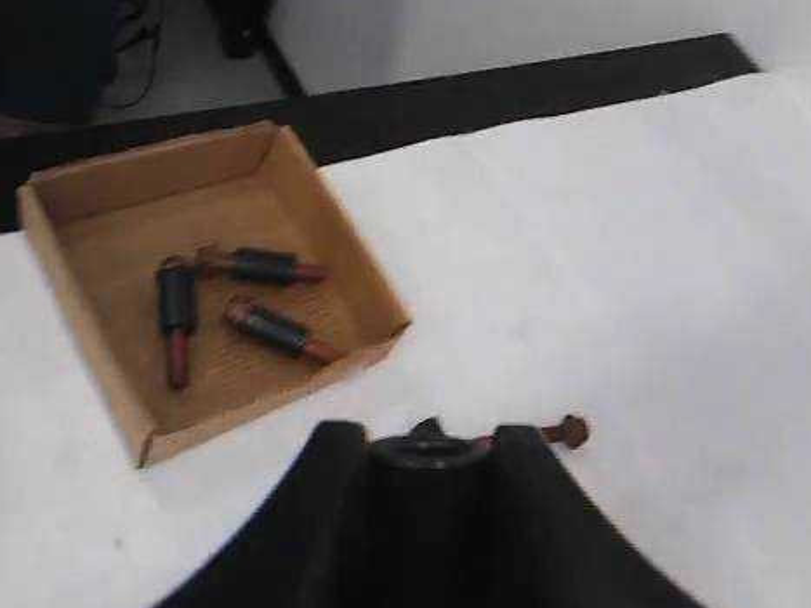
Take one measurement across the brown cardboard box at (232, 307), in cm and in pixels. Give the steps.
Actual size ≈ 16.5 cm
Endpoints: (155, 144), (279, 405)
Size in the image = √((279 - 155)² + (405 - 144)²) = 289 px
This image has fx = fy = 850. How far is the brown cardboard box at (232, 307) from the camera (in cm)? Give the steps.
Depth = focal length × actual size / size in the image = 850 × 16.5 / 289 = 48.5 cm
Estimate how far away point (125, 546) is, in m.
0.41
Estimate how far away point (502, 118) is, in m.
0.70
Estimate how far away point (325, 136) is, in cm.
61.8
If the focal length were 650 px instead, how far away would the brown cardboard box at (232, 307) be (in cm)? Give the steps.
Depth = focal length × actual size / size in the image = 650 × 16.5 / 289 = 37.1 cm
